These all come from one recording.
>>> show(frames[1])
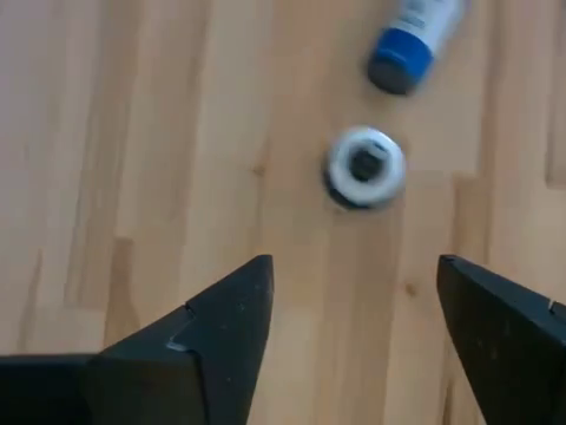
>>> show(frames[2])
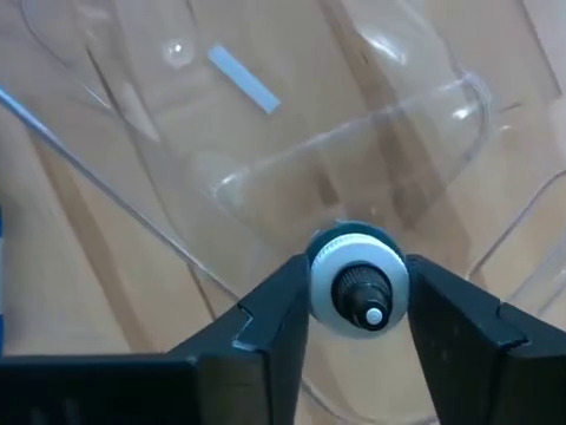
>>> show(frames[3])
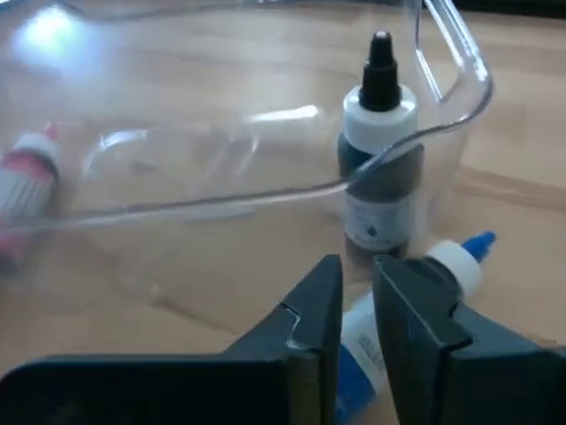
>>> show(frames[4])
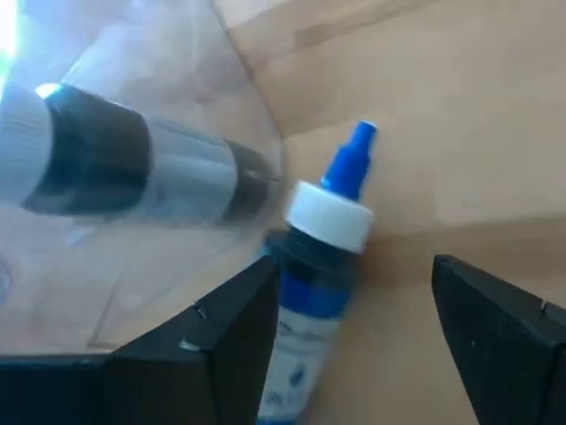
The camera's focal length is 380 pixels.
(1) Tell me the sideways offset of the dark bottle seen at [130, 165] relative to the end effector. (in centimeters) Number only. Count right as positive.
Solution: -6.7
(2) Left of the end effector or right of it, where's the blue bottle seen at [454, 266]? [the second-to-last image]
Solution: right
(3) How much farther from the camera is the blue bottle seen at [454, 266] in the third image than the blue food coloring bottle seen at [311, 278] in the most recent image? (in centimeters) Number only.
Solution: 5.7
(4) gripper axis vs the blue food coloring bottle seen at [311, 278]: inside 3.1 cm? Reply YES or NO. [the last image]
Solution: YES
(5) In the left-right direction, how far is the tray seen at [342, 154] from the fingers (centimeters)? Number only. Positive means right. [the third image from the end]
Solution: -0.3
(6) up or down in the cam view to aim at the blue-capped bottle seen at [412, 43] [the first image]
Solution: up
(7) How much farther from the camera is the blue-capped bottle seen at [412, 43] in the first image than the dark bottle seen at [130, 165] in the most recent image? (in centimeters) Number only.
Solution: 10.7
